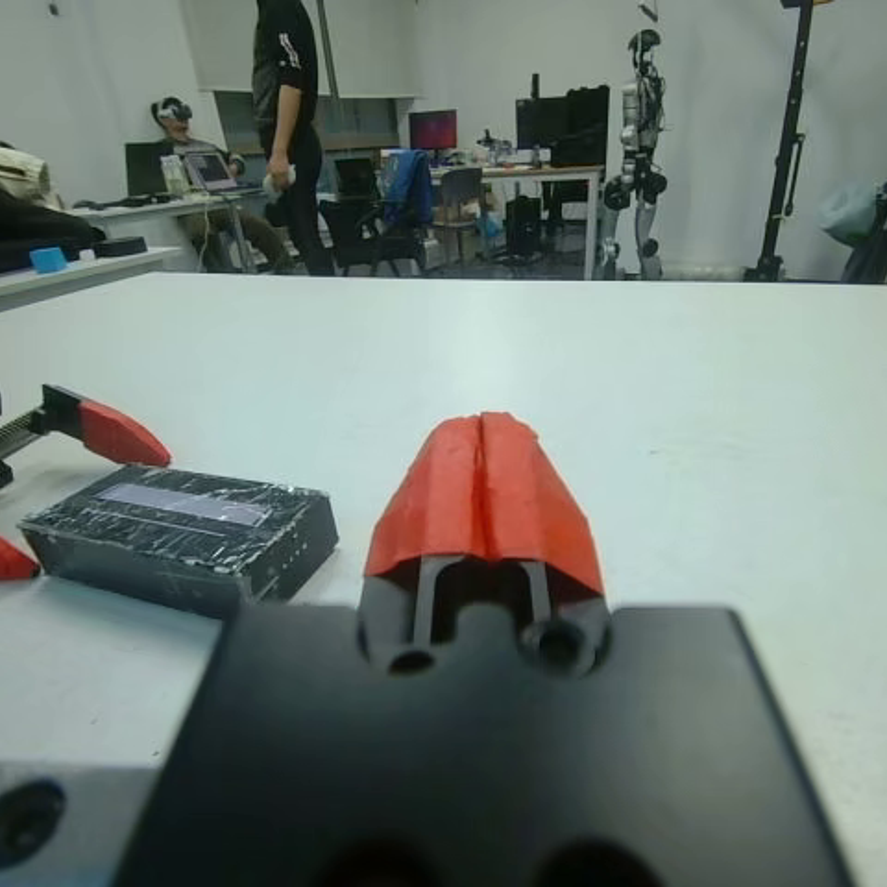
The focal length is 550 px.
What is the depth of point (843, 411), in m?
0.32
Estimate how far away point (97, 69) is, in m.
2.28
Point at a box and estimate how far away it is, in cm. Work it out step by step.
Pixel: (182, 533)
Endpoints: (24, 519), (322, 562)
Size in pixels = √((322 − 24)² + (562 − 519)²) = 301 px
Actual size ≈ 12.0 cm
Distance = focal length × actual size / size in pixels = 550 × 12.0 / 301 = 21.9 cm
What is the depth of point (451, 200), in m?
2.44
